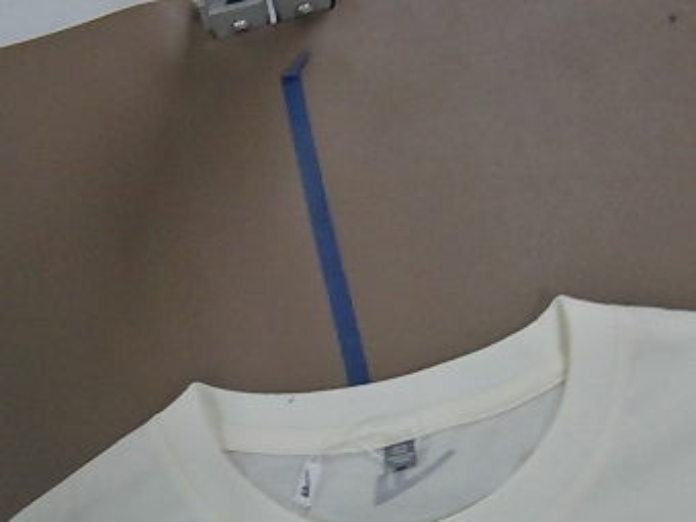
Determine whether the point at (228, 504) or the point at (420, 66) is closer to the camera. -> the point at (228, 504)
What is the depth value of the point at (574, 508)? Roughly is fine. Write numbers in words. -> forty centimetres
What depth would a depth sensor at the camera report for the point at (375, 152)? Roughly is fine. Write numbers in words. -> forty-six centimetres
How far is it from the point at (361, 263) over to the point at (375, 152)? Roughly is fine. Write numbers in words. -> six centimetres
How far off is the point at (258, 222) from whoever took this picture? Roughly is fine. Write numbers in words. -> forty-five centimetres
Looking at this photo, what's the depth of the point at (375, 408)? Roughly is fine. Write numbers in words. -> forty-two centimetres
